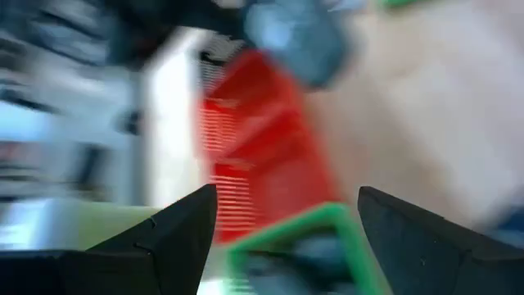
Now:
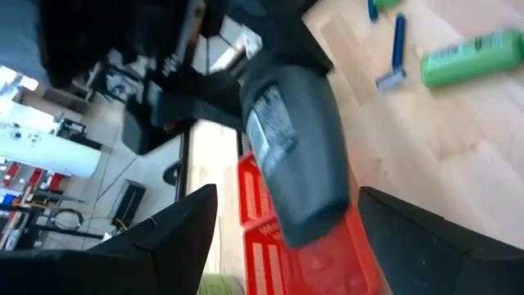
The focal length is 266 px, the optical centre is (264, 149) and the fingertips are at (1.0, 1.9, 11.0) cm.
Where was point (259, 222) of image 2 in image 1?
[226, 154]
